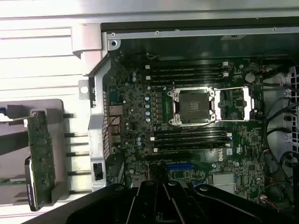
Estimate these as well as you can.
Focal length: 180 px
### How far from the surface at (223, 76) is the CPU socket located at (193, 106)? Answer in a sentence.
The vector from the CPU socket located at (193, 106) to the surface at (223, 76) has a length of 7.9cm.

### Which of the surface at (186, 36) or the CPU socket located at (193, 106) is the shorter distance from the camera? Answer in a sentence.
Weighing the surface at (186, 36) against the CPU socket located at (193, 106) for camera distance, the nearer is the surface at (186, 36).

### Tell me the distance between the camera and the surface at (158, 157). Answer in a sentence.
In this image, the depth of the surface at (158, 157) is roughly 35.9cm.

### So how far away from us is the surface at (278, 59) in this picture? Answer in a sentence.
Seen from the camera, the surface at (278, 59) lies at a depth of 36.9cm.

